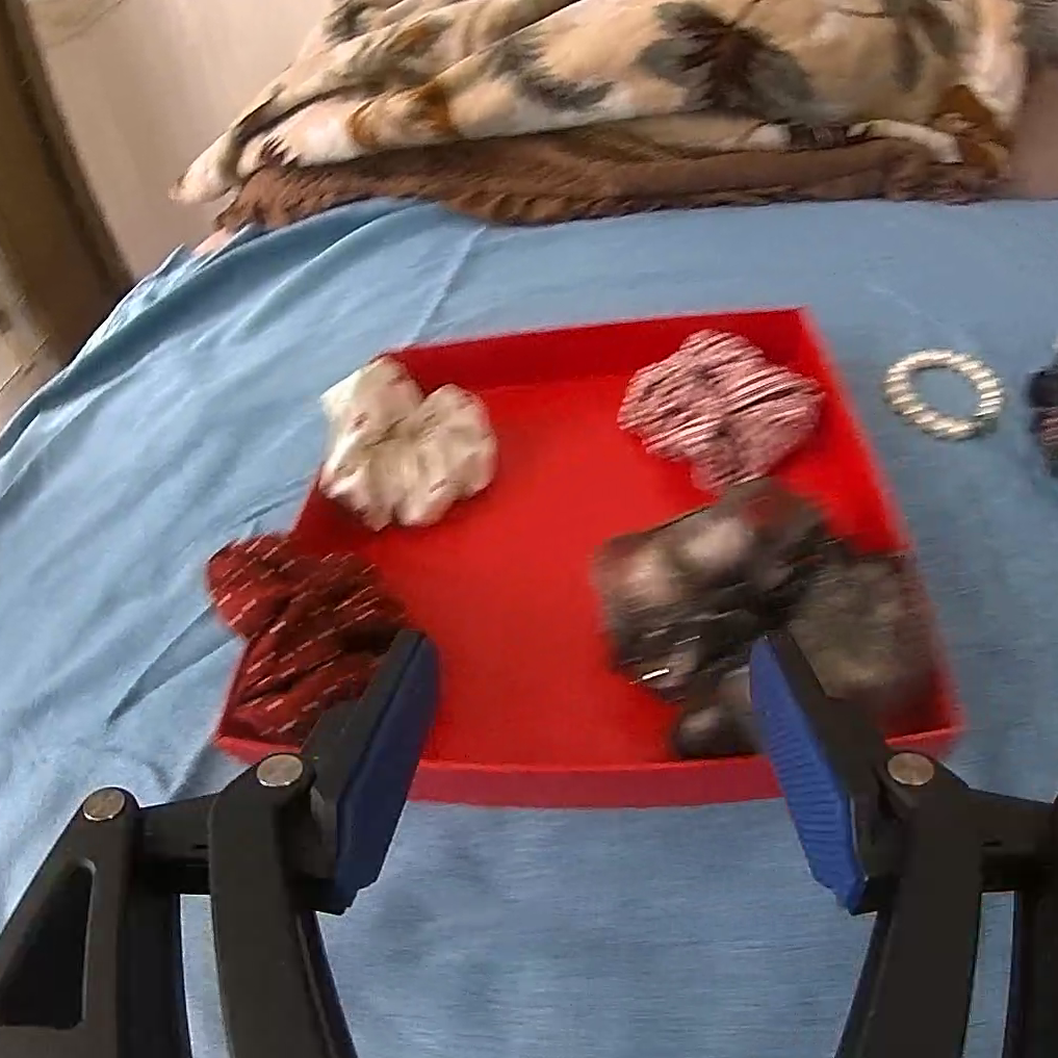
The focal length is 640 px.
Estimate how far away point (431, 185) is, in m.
0.559
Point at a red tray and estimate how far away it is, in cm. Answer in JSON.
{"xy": [541, 570], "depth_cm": 25.6}
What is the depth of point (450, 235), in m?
0.539
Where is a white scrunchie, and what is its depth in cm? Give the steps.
Location: (407, 444)
Endpoints: (327, 441), (498, 447)
Apparent size = √((498 - 327)² + (447 - 441)²) = 171 px
True size ≈ 7.9 cm
Distance from the camera = focal length · true size / apparent size = 640 · 7.9 / 171 = 29.6 cm
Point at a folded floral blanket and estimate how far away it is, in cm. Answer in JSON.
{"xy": [667, 28], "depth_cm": 42.7}
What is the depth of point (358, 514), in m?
0.283
